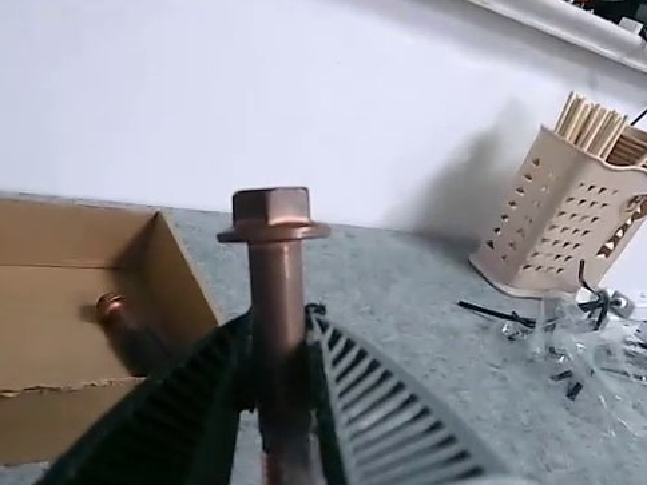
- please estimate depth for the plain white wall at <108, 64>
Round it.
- 17in.
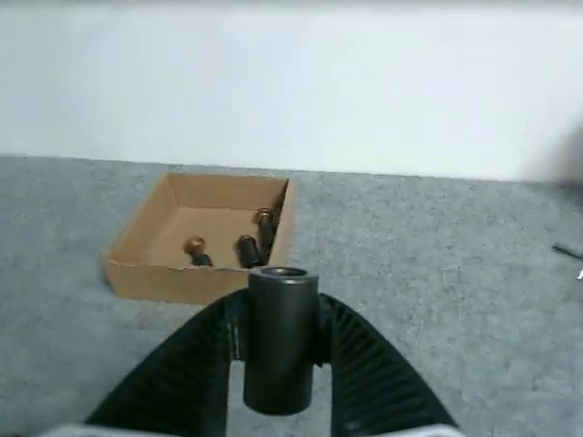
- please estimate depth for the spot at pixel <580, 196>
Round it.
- 20in.
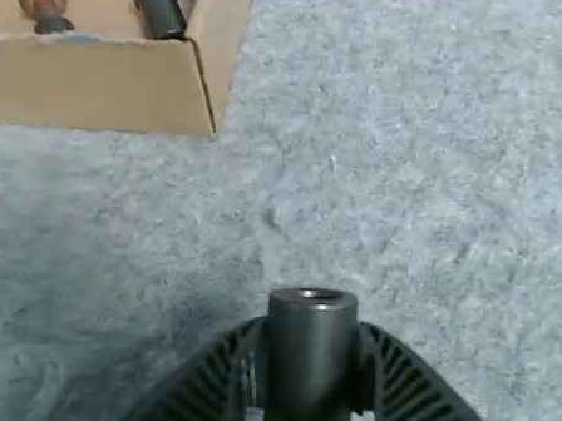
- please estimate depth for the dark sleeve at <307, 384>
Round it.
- 5in.
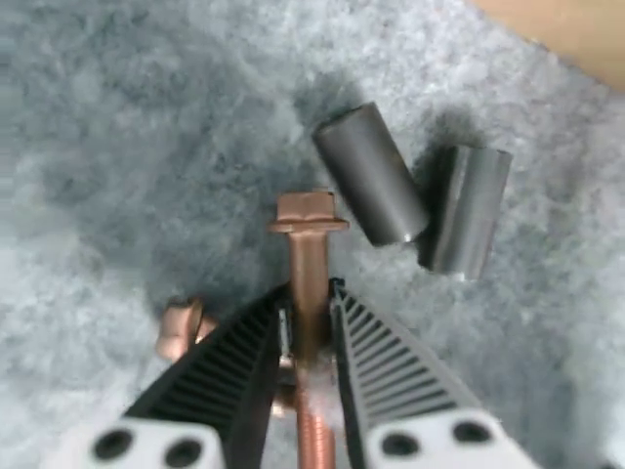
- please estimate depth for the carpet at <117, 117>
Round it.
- 5in.
